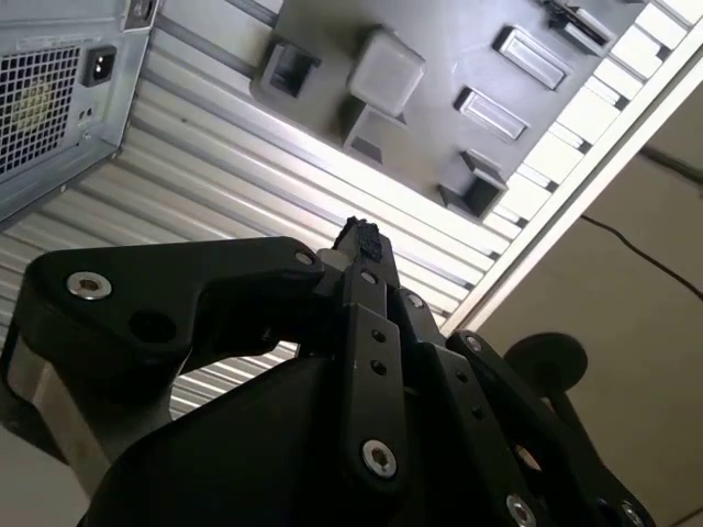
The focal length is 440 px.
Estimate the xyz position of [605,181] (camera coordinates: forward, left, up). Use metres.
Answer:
(0.368, -0.218, 0.069)

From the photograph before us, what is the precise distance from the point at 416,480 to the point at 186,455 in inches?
1.45

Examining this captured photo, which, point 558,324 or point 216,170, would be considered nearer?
point 216,170

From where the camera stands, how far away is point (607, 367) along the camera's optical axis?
1.61 metres

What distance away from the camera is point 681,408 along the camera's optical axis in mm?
1741

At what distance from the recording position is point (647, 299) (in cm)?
144.2

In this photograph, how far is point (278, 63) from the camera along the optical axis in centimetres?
29.6

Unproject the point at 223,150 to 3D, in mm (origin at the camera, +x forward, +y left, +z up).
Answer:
(356, 104, 92)

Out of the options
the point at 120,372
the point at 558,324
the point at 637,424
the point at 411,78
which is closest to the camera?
the point at 120,372

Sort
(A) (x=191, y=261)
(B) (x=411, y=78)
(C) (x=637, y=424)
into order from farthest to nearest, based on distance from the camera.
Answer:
(C) (x=637, y=424) > (B) (x=411, y=78) > (A) (x=191, y=261)

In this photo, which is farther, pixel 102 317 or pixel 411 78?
pixel 411 78

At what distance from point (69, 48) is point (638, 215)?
1444mm

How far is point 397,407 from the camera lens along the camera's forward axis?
7.4cm

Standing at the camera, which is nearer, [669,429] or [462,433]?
[462,433]

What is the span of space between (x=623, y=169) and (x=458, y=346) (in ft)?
4.39

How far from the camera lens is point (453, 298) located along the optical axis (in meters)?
0.44

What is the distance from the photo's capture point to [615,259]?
135.8cm

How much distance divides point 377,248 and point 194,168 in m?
0.27

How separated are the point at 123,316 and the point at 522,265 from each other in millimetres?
399

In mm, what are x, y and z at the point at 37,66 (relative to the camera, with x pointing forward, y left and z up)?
(227, 165, 104)

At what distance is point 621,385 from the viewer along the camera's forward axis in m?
1.67

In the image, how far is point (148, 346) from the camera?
0.211 ft

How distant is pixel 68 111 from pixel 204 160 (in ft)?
0.34
